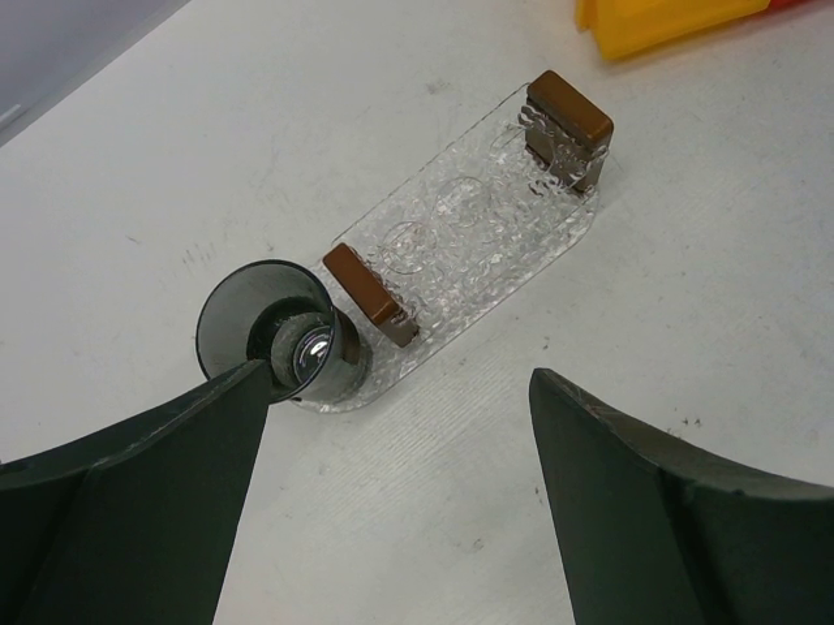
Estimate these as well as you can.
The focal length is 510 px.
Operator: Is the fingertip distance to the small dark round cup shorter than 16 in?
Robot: yep
